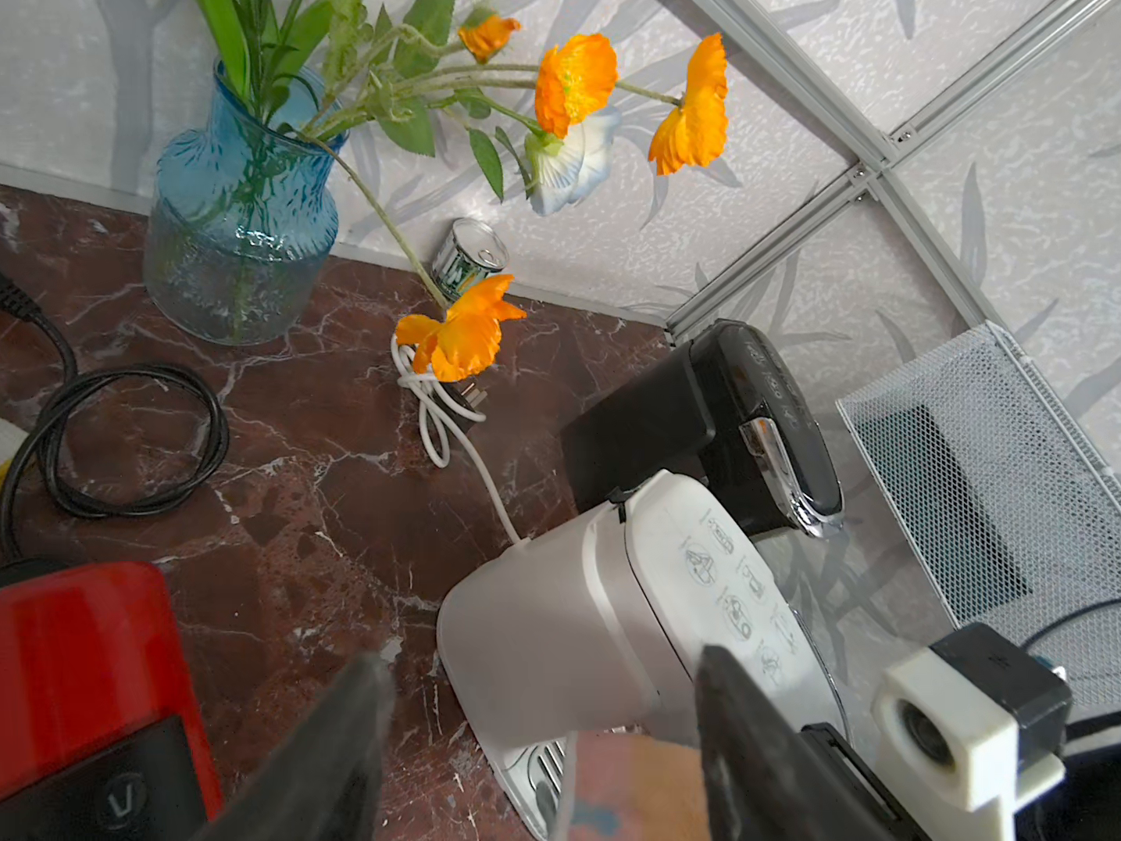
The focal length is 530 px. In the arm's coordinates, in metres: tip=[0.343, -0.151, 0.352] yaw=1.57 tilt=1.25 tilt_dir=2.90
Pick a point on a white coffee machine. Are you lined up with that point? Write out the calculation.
White coffee machine: at (607, 608)
Going straight down, the gripper lands at: (201, 798)
Gap right in the image ≈ 0.156 m
Gap up in the image ≈ 0.080 m
Image right, in the arm's axes = (cos(yaw), sin(yaw)) = (cos(1.57), sin(1.57)) = (0.001, 1.000)
Image up, in the arm's axes = (-sin(yaw), cos(yaw)) = (-1.000, 0.001)
Move = gap right × image right + gap up × image up = 0.156 × (0.001, 1.000) + 0.080 × (-1.000, 0.001) = (-0.080, 0.156) m
New position = tip + move = (0.343, -0.151) + (-0.080, 0.156) = (0.263, 0.005) m
Length of the move = √((-0.080)² + 0.156²) = 0.175 m
Lined up (within 0.02 m)? 0.175 ≥ 0.02, so no
